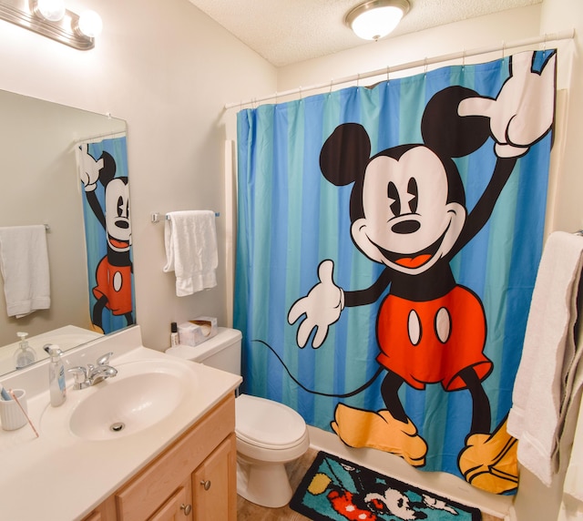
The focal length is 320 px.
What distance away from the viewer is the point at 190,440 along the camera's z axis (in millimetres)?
1017

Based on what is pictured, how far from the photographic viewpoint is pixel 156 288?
161 centimetres

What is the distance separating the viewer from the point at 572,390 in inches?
31.4

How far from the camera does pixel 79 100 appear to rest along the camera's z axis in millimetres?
1239

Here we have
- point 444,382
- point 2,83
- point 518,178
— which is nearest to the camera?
point 2,83

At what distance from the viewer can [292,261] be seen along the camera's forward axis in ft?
5.93

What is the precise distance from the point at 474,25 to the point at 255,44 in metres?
1.28

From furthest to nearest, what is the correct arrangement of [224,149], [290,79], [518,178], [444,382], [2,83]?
[290,79] → [224,149] → [444,382] → [518,178] → [2,83]

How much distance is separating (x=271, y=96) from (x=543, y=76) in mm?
1203

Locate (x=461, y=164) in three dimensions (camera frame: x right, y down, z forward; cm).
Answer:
(73, -41, 138)

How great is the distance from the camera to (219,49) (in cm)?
185

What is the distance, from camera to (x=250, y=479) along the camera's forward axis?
5.25ft

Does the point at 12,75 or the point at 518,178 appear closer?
the point at 12,75

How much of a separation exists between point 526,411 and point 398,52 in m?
2.01

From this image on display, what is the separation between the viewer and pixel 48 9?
105 centimetres

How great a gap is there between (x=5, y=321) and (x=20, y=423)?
13.2 inches

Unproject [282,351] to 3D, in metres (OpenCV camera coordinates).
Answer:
(-0.05, 0.54, 1.91)

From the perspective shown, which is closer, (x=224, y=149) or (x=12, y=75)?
(x=12, y=75)

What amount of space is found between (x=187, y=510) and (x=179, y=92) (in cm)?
179

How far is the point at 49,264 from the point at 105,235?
0.25 m

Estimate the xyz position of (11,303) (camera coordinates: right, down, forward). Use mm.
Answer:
(-939, 145, 1074)

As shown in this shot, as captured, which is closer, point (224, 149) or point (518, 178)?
point (518, 178)

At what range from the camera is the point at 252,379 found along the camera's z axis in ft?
6.75
